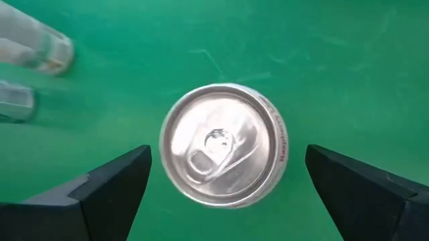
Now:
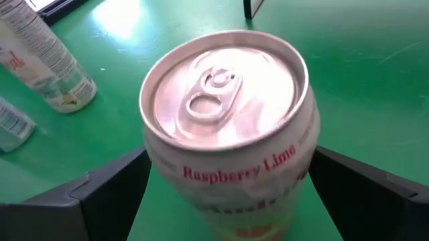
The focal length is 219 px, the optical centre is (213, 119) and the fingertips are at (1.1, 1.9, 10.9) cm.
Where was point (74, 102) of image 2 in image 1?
[59, 65]
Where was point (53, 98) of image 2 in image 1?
[39, 67]
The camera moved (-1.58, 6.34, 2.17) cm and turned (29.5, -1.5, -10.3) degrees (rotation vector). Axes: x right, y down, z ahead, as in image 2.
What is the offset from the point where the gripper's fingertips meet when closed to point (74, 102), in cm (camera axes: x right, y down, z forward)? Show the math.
Match in image 1: (59, 65)
Lens distortion: small
Without the rotation = (59, 65) rotated by (-29.5, 1.5, 10.3) degrees = (72, 154)
Disparity in y = 154 - 102 = 52 px
Pixels from centre = 154 - 119 = 35 px
Depth = (focal length * move down - pixels from centre * move ahead) / disparity = (219 * 6.34 - 35 * 2.17) / 52 = (1388.46 - 75.95) / 52 = 1312.51 / 52 = 25.2 cm
Right of the camera: about -16.2 cm
Down from the camera: about -2.0 cm
From the fingertips = (right, down, depth) - fingertips = (-16.2, -2.0, 25.2) - (1.1, 1.9, 10.9) = (-17.3, -3.9, 14.3) cm
Between the fingers? no
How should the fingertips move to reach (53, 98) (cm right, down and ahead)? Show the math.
Match in image 1: (39, 67)
Lens distortion: small
Without the rotation = (39, 67) rotated by (-29.5, 1.5, 10.3) degrees = (53, 152)
Disparity in y = 152 - 98 = 54 px
Pixels from centre = 152 - 119 = 33 px
Depth = (focal length * move down - pixels from centre * move ahead) / disparity = (219 * 6.34 - 33 * 2.17) / 54 = (1388.46 - 71.61) / 54 = 1316.85 / 54 = 24.4 cm
Right of the camera: about -18.0 cm
Down from the camera: about -2.4 cm
From the fingertips = (right, down, depth) - fingertips = (-18.0, -2.4, 24.4) - (1.1, 1.9, 10.9) = (-19.1, -4.3, 13.5) cm
Between the fingers? no
